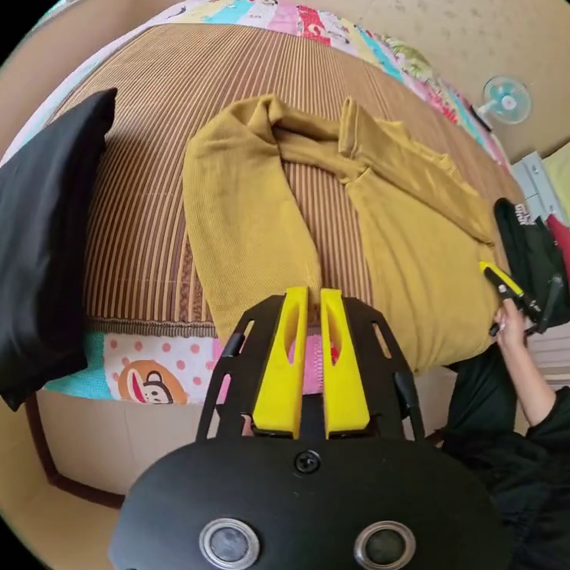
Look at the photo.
the point at (184, 322) distance from viewpoint	24 cm
farther target (the point at (127, 240), the point at (192, 126))	The point at (192, 126)
closest between the point at (133, 314) and the point at (361, 190)	The point at (133, 314)
distance camera to the point at (182, 355)	23 cm
depth reading for the point at (339, 233)	32 cm
true distance the point at (182, 355) to the point at (192, 126)	35 cm
the point at (361, 190) to the point at (133, 314) dist	39 cm
